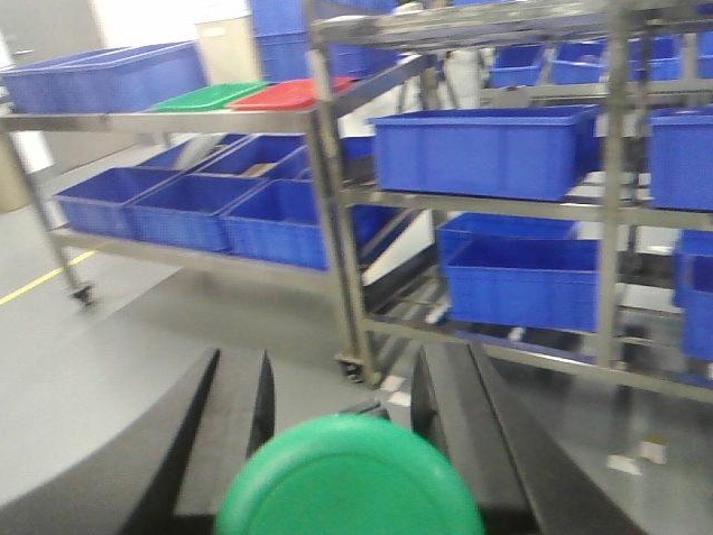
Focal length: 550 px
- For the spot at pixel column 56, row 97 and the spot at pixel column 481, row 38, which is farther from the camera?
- the spot at pixel column 56, row 97
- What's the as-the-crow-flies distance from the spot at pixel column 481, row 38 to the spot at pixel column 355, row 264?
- 0.66 meters
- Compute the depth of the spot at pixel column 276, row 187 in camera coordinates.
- 1.99 meters
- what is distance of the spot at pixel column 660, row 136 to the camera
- 1.02 meters
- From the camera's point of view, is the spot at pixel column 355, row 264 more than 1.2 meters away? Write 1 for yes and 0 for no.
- 1
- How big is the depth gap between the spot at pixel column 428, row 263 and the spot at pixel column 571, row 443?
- 0.55 meters
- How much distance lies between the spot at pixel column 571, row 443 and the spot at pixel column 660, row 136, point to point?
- 0.82 meters
